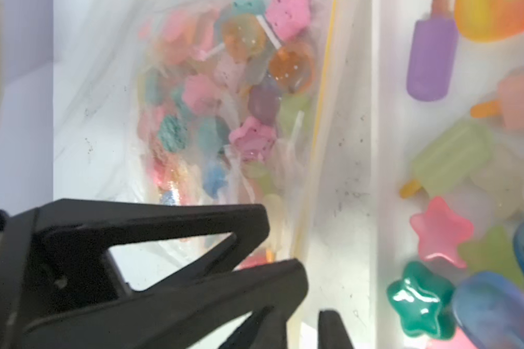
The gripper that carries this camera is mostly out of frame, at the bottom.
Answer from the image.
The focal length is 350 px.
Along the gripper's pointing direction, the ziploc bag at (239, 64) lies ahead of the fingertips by 127 mm.
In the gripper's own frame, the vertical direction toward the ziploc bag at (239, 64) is up.
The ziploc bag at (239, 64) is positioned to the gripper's left.
